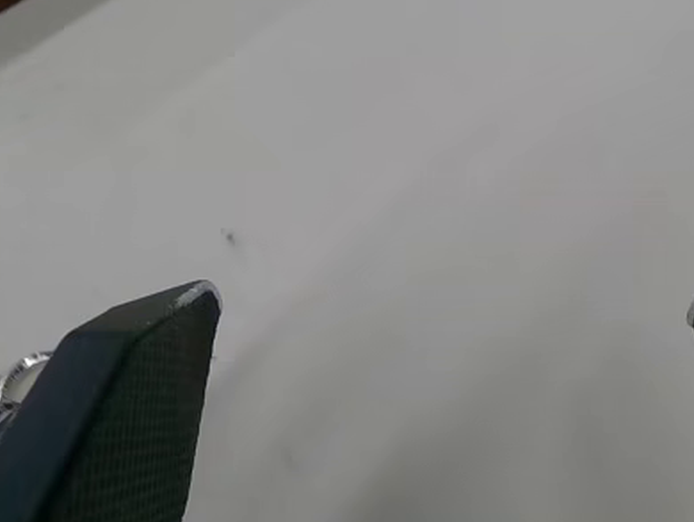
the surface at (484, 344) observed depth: 5.5 in
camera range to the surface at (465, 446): 5.1 in
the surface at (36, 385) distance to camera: 2.7 in
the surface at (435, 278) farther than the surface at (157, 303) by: 2.5 in
